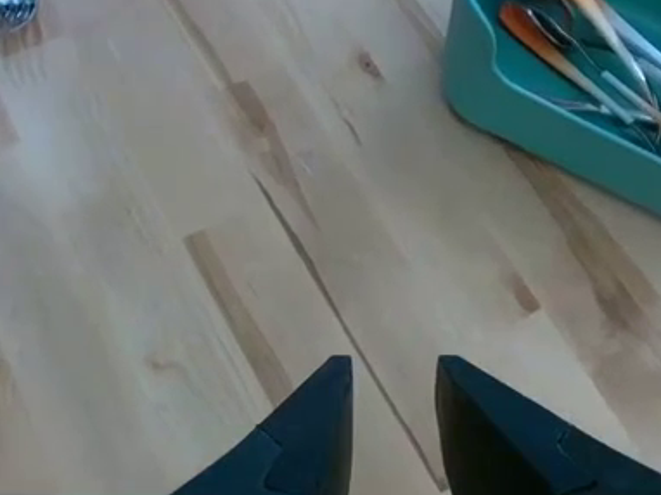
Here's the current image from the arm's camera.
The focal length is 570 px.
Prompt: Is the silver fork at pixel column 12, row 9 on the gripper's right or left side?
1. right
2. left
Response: 2.

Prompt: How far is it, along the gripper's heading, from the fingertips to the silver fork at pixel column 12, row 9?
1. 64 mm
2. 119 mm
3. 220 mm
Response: 3.

